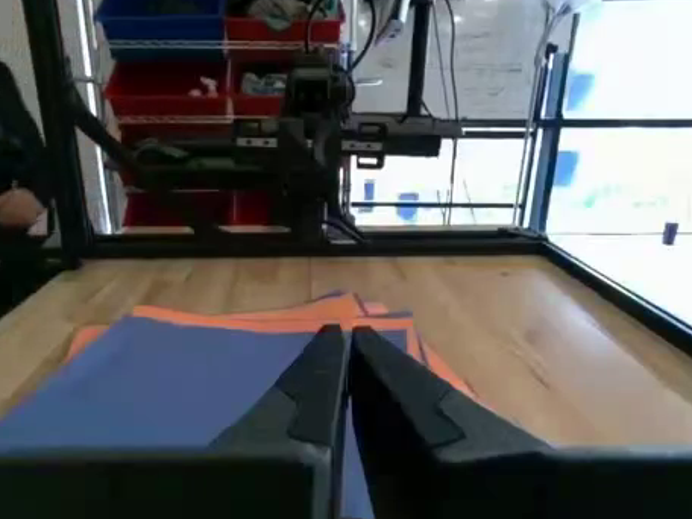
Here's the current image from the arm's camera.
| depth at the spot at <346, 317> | 0.5 m |
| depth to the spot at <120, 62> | 1.8 m |
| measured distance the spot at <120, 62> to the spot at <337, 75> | 1.6 m |
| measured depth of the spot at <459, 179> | 3.1 m |
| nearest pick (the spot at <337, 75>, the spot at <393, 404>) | the spot at <393, 404> |
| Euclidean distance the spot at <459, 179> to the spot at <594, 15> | 1.1 m |
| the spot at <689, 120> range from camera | 3.1 m |
